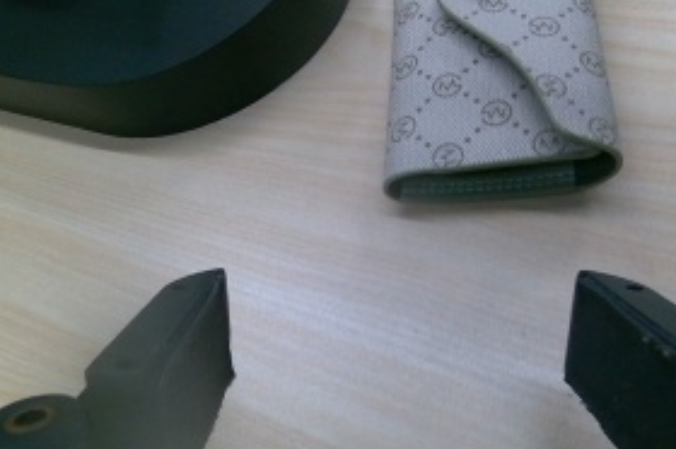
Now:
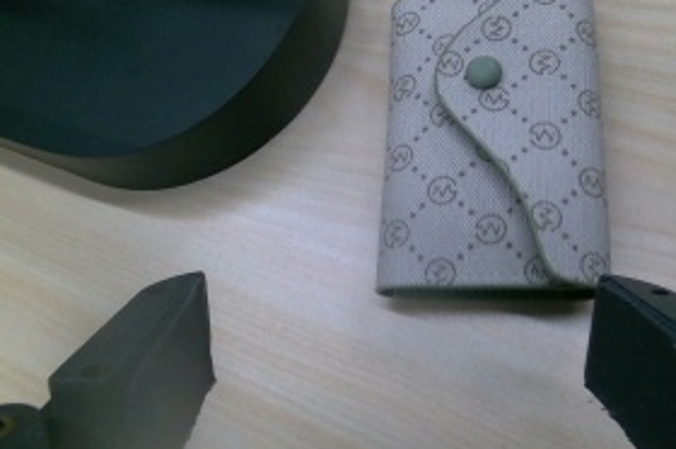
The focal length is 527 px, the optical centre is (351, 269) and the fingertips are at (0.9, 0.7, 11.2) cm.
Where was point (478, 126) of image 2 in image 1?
[479, 23]
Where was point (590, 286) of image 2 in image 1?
[601, 146]
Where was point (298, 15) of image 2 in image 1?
out of view
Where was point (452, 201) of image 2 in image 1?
[457, 93]
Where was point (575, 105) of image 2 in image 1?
[571, 4]
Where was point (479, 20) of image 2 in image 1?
out of view
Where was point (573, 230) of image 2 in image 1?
[578, 98]
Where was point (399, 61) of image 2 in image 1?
out of view
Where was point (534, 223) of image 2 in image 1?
[539, 91]
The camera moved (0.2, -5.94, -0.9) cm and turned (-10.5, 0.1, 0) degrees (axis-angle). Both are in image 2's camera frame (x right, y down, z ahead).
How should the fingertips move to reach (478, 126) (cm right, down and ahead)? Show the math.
In image 1: (479, 23)
Lens distortion: small
Corrected for the turn = (479, 23) rotated by (10.5, -0.1, 0) degrees = (492, -107)
Parallax in y = -107 − 126 = -233 px
Pixels from centre = -107 − 269 = -376 px
Depth = (focal length × move down − pixels from centre × move ahead) / parallax = (527 × (-5.94) − (-376) × (-0.9)) / (-233) = (-3130.38 − 338.4) / (-233) = -3468.78 / (-233) = 14.9 cm
Right of the camera = (x − centre x) × depth / focal length = (478 − 351) × 14.9 / 527 = 3.6 cm
Down from the camera = (y − centre y) × depth / focal length = (126 − 269) × 14.9 / 527 = -4.0 cm
From the fingertips = (right, down, depth) − fingertips = (3.6, -4.0, 14.9) − (0.9, 0.7, 11.2) = (2.7, -4.7, 3.7) cm
Is that point where the fingertips would close? no
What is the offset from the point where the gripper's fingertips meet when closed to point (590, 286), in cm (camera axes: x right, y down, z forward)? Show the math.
In image 1: (601, 146)
Lens distortion: small
Corrected for the turn = (601, 146) rotated by (10.5, -0.1, 0) degrees = (616, 39)
Parallax in y = 39 − 286 = -247 px
Pixels from centre = 39 − 269 = -230 px
Depth = (focal length × move down − pixels from centre × move ahead) / parallax = (527 × (-5.94) − (-230) × (-0.9)) / (-247) = (-3130.38 − 207) / (-247) = -3337.38 / (-247) = 13.5 cm
Right of the camera = (x − centre x) × depth / focal length = (590 − 351) × 13.5 / 527 = 6.1 cm
Down from the camera = (y − centre y) × depth / focal length = (286 − 269) × 13.5 / 527 = 0.4 cm
From the fingertips = (right, down, depth) − fingertips = (6.1, 0.4, 13.5) − (0.9, 0.7, 11.2) = (5.2, -0.3, 2.3) cm
Is that point where the fingertips would close? no
